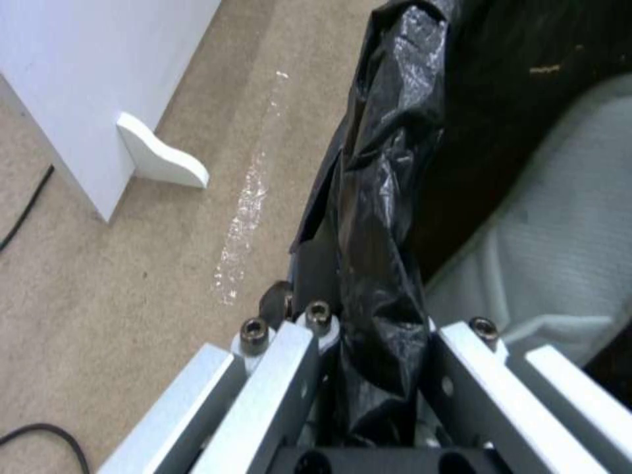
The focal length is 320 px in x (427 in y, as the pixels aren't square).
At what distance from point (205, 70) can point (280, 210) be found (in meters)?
0.360

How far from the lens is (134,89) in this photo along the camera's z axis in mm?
574

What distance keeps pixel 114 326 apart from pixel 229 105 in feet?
1.337

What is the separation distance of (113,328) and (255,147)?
0.354m

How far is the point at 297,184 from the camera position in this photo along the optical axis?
0.633 meters

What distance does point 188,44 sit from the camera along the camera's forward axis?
2.371 ft

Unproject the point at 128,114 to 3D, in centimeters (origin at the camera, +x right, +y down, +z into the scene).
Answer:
(-33.2, -16.3, 56.8)

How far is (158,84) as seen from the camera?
0.637 meters

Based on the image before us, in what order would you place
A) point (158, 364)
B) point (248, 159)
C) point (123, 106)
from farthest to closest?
point (248, 159), point (123, 106), point (158, 364)

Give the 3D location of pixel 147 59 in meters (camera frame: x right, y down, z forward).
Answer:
(-0.313, -0.248, 0.596)

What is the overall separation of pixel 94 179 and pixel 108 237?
91 millimetres

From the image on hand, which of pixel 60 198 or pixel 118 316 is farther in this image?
pixel 60 198

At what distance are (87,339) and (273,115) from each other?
466 millimetres

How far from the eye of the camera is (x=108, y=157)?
0.536 m

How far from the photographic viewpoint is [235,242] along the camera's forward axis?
0.574 m

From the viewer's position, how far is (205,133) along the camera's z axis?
0.679 metres

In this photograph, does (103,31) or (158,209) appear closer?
(103,31)

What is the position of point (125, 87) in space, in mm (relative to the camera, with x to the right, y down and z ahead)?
(-327, -192, 550)

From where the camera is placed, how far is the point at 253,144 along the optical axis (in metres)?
0.670

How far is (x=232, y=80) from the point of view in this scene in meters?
0.747

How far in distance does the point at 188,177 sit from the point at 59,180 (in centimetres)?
25.6

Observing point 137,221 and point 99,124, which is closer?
point 99,124

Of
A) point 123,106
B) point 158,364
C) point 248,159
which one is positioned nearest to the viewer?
point 158,364
